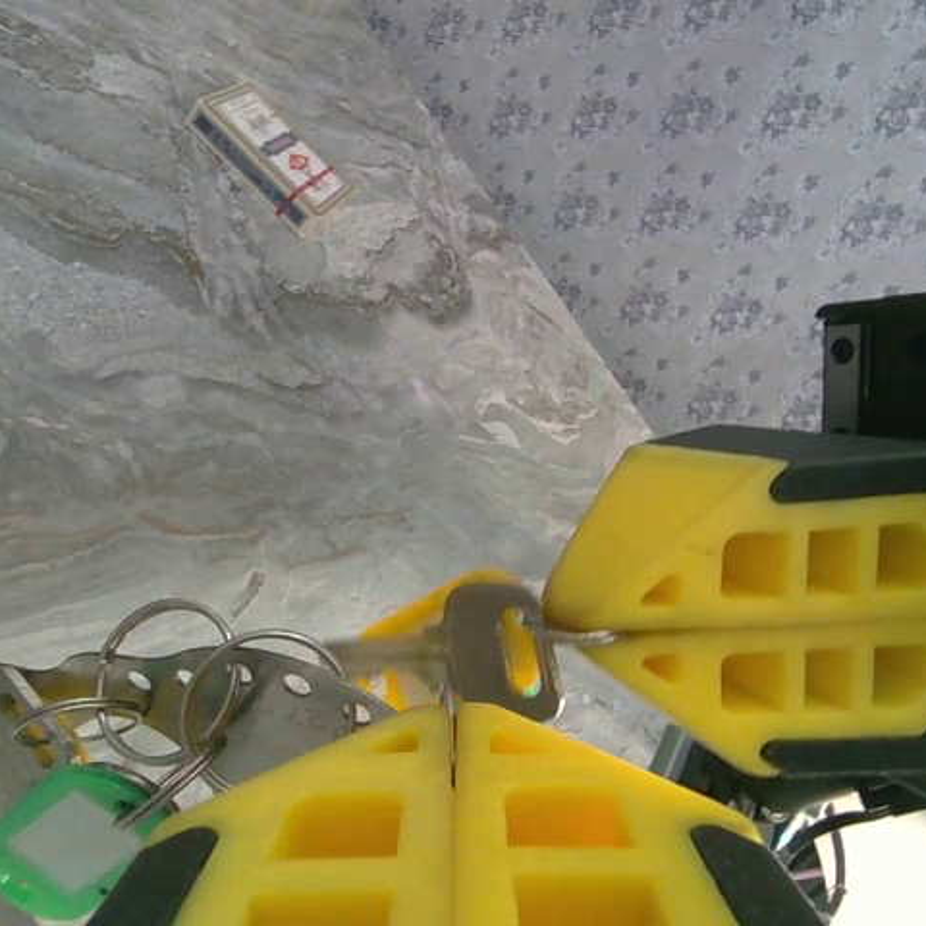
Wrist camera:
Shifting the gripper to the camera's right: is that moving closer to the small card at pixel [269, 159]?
no
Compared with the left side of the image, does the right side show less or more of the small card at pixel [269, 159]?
less
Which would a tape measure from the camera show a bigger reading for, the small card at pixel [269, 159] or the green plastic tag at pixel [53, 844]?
the small card
